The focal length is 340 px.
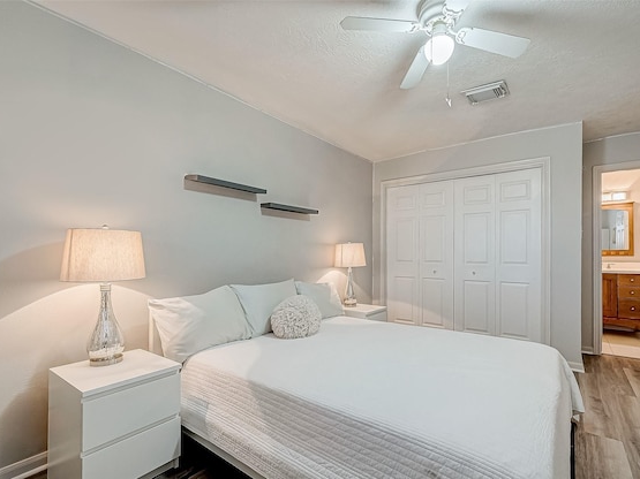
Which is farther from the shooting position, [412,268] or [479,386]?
[412,268]

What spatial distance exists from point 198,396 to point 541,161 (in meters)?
3.84

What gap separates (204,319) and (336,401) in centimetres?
108

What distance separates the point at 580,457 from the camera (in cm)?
196

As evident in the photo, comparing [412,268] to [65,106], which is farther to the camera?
[412,268]

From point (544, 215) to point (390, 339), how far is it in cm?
244

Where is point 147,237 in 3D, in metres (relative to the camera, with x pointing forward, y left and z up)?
(2.24, 1.16, 0.01)

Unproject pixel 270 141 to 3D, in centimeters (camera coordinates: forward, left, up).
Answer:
(317, 47, 93)

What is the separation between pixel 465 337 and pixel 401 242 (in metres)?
2.28

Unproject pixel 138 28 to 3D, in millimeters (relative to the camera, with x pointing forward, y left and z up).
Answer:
(1983, 1076, 1256)

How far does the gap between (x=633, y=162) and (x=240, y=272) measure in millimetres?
4338

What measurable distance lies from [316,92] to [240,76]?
609 mm

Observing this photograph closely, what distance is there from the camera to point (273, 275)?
10.4ft

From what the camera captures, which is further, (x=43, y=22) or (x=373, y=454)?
(x=43, y=22)

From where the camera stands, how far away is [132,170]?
217 centimetres

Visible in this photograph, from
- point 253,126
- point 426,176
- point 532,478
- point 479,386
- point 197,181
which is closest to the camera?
point 532,478

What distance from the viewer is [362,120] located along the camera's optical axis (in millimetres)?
3285

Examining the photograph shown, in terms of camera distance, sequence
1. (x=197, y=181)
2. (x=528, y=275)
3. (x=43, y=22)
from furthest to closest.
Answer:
(x=528, y=275), (x=197, y=181), (x=43, y=22)

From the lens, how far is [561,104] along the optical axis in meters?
2.94

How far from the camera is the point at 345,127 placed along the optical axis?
3.47m

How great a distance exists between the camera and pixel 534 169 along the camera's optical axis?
11.9 feet

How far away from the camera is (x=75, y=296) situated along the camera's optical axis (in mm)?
1902

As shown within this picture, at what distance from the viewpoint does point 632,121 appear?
10.9 ft
